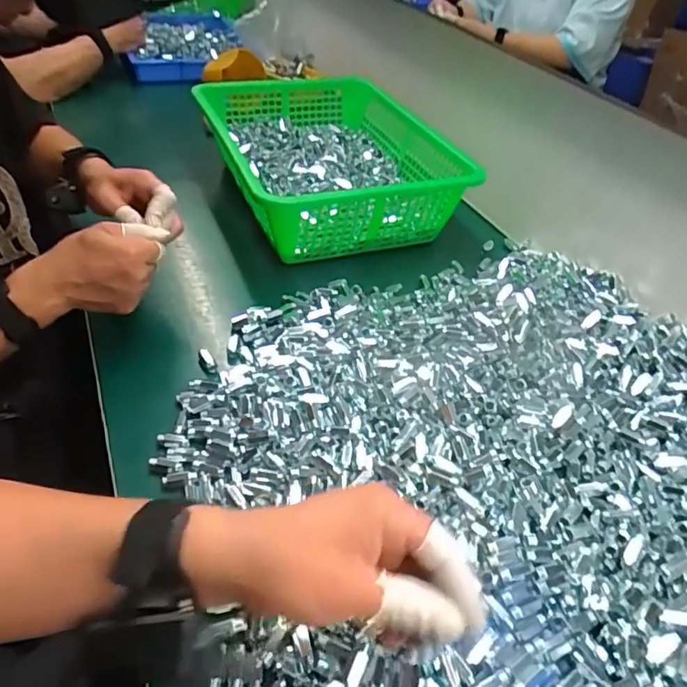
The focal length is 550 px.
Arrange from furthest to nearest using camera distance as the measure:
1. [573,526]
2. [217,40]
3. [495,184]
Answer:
[217,40] > [495,184] > [573,526]

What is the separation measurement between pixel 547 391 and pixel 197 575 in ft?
1.294

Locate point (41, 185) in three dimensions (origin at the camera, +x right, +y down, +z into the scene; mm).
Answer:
(-328, -171, 597)

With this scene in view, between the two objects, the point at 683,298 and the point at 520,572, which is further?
the point at 683,298

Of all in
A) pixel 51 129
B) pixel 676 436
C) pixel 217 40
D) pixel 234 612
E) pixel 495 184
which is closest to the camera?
pixel 234 612

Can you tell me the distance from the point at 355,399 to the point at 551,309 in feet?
0.892

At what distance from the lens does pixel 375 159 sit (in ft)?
2.893

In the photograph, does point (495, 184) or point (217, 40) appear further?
point (217, 40)

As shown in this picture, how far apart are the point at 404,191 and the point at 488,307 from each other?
0.177 metres

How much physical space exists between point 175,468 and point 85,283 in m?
0.186

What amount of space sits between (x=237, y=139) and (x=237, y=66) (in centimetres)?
27.9

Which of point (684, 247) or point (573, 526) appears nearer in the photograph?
point (573, 526)

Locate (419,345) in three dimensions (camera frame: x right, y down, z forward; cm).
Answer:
(7.9, 0.3, 57.3)

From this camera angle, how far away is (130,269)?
50.3 centimetres

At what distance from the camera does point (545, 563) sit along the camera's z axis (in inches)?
16.25

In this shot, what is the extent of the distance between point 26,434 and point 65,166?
0.970 ft

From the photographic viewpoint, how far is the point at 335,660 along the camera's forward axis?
0.349 meters

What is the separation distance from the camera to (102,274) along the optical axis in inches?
19.40

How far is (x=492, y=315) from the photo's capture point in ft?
2.027

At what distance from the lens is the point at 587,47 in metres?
1.390

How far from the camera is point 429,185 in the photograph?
670 millimetres

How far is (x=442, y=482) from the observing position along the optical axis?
0.453 m

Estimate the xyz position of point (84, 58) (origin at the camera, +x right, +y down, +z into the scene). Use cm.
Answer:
(-50.4, -55.5, 107.0)
